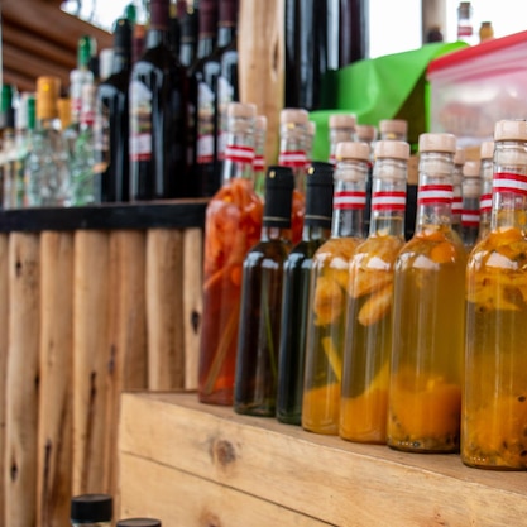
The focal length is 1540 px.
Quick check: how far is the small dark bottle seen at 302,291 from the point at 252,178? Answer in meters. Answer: About 0.21m.
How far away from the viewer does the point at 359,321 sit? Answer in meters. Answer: Maybe 1.46m.
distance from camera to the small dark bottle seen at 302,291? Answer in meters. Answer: It's about 1.57m away.
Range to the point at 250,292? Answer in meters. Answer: It's roughly 1.64m from the lens.
